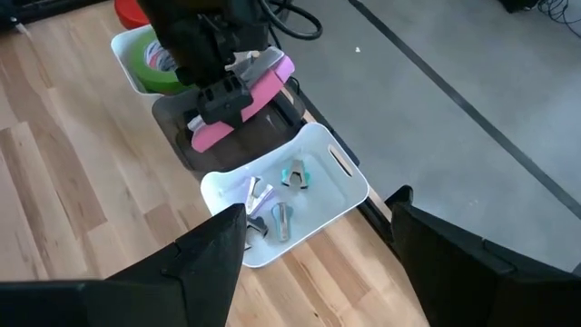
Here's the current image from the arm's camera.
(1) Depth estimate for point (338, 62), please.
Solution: Roughly 1.80 m
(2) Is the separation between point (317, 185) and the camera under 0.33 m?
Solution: No
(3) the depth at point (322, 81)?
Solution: Roughly 1.72 m
